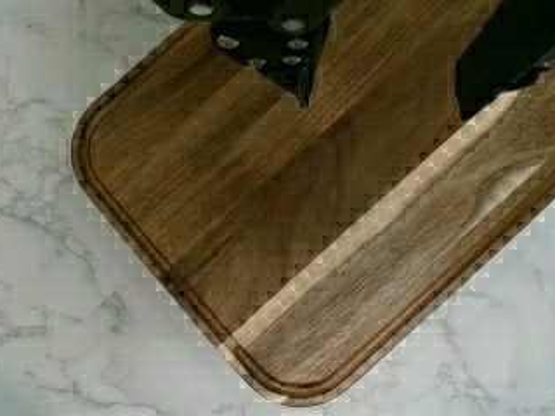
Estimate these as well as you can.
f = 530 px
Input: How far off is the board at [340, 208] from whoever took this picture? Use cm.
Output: Its depth is about 43.5 cm.
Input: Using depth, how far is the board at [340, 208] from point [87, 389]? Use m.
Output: Close to 0.252 m.
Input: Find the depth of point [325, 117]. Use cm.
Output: That's 44.7 cm.
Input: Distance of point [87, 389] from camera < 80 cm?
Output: Yes
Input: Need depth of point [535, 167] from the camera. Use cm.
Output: About 43.2 cm.
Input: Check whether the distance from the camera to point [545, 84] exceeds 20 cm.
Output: Yes
